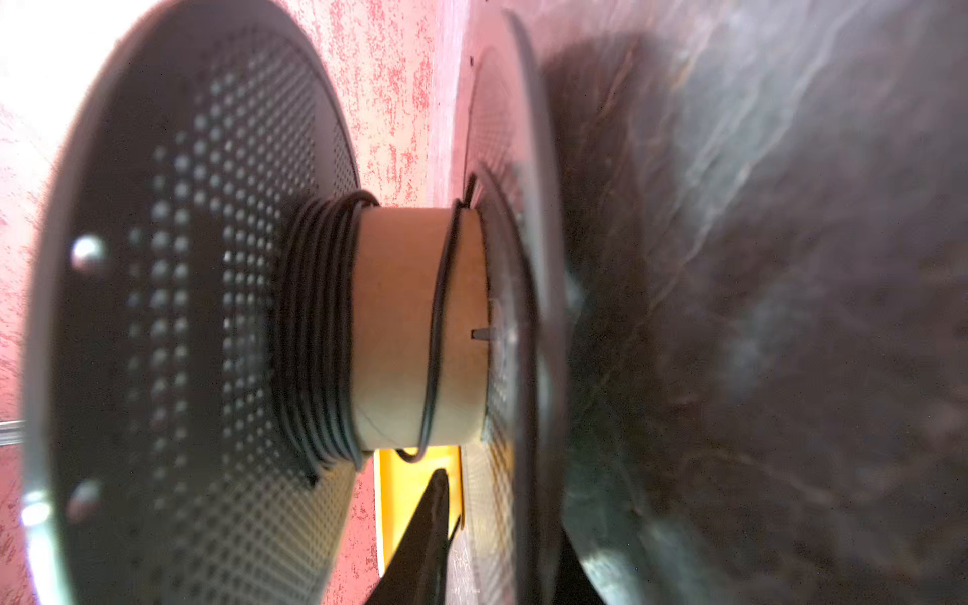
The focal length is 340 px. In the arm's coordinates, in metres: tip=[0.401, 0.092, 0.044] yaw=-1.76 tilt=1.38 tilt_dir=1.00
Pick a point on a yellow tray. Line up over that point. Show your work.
Yellow tray: at (401, 480)
Spot straight below the gripper: (575, 473)
Error right in the picture: about -0.155 m
Error up in the picture: about -0.091 m
Picture right, in the arm's axes = (cos(yaw), sin(yaw)) = (cos(-1.76), sin(-1.76)) = (-0.188, -0.982)
Picture up, in the arm's axes = (-sin(yaw), cos(yaw)) = (0.982, -0.188)
Move = error right * picture right + error up * picture up = -0.155 * (-0.188, -0.982) + (-0.091) * (0.982, -0.188) = (-0.060, 0.169) m
Goal = tip + move = (0.401, 0.092) + (-0.060, 0.169) = (0.341, 0.261) m
Distance to move = sqrt((-0.060)^2 + 0.169^2) = 0.179 m
Lined up already (within 0.02 m)? 0.179 >= 0.02, so no
